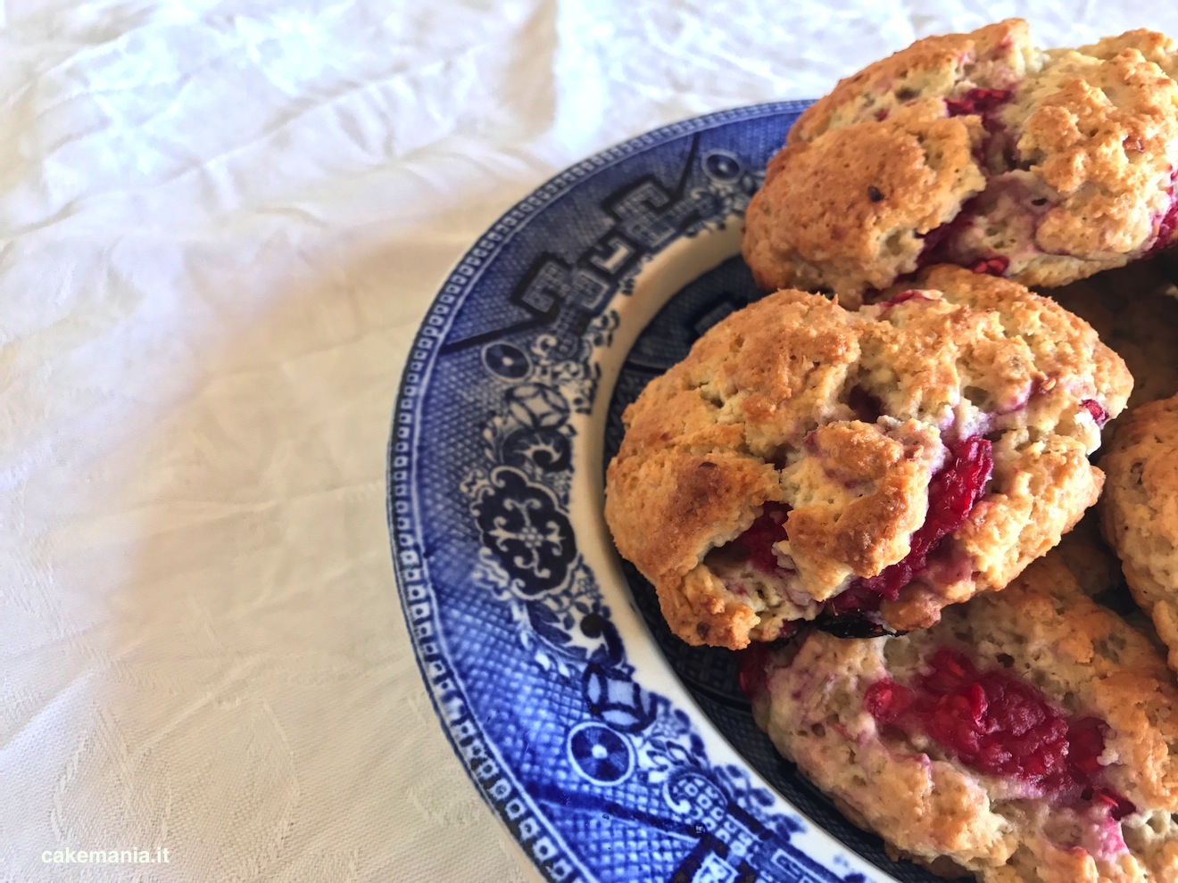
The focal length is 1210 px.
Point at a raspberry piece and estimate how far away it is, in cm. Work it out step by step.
Position in the image: (1000, 728)
Edge pixels: (878, 680), (1134, 808)
Apparent size = √((1134 − 878)² + (808 − 680)²) = 286 px
True size ≈ 4.0 cm
Distance = focal length × true size ÷ apparent size = 1210 × 4.0 ÷ 286 = 16.9 cm
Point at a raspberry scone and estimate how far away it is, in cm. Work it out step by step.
Position in the image: (860, 457)
Edge pixels: (613, 534), (1129, 375)
Apparent size = √((1129 − 613)² + (534 − 375)²) = 540 px
True size ≈ 7.7 cm
Distance = focal length × true size ÷ apparent size = 1210 × 7.7 ÷ 540 = 17.3 cm
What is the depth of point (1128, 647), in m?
0.17
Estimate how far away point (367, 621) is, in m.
0.22
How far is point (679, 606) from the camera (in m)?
0.17
